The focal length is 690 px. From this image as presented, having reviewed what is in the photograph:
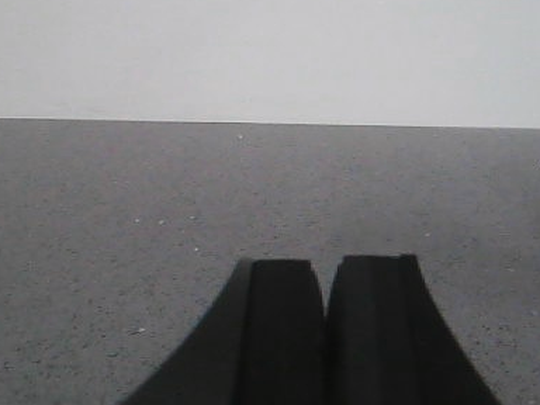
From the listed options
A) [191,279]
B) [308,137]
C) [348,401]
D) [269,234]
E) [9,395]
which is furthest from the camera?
[308,137]

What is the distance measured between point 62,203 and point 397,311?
18.94 inches

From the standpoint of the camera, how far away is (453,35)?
68.9 cm

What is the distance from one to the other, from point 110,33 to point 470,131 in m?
0.39

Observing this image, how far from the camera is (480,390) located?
3.21 inches

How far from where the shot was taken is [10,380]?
33.8 centimetres

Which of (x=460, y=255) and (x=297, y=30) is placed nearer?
(x=460, y=255)

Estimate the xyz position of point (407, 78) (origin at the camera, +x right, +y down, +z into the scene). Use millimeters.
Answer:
(144, -130, 711)

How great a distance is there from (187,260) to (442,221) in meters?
0.18

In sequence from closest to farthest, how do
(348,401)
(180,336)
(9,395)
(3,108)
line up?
(348,401)
(9,395)
(180,336)
(3,108)

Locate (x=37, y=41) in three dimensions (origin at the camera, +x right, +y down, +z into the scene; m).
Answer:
(-0.245, -0.171, 0.742)

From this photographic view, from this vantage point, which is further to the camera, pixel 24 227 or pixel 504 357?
pixel 24 227

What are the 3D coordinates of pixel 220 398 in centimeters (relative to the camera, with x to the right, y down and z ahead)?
(-0.5, 2.1, 7.9)

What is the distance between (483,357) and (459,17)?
0.44 m

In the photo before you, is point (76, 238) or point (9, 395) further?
point (76, 238)

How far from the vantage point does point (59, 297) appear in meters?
0.41

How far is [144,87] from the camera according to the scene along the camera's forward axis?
74.8cm

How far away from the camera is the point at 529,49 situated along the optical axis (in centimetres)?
68.4

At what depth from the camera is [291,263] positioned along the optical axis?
11.4 centimetres

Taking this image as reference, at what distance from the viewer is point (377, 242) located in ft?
1.52

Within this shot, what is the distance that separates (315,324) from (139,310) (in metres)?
0.31

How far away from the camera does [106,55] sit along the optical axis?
2.423ft

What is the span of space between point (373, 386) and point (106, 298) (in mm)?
340
